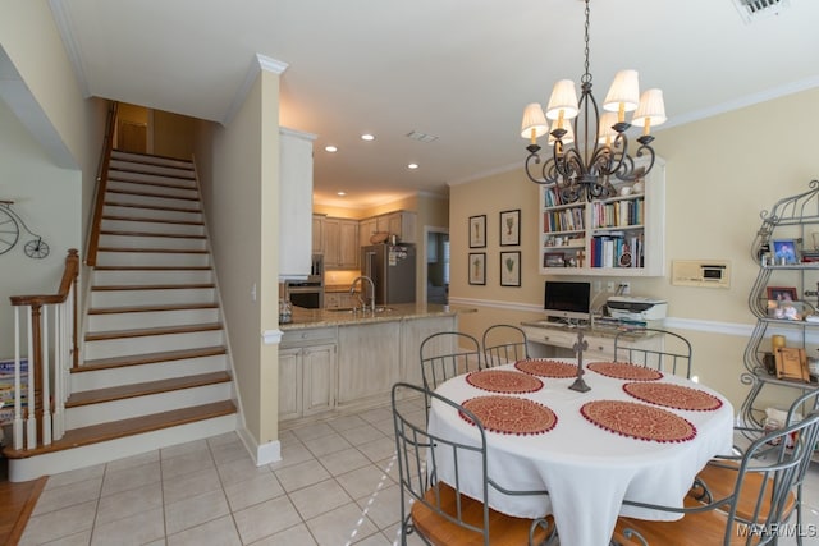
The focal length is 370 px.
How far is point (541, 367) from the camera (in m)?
2.16
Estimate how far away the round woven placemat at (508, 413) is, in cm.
149.0
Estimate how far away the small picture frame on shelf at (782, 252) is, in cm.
270.1
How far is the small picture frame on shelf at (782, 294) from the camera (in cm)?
276.4
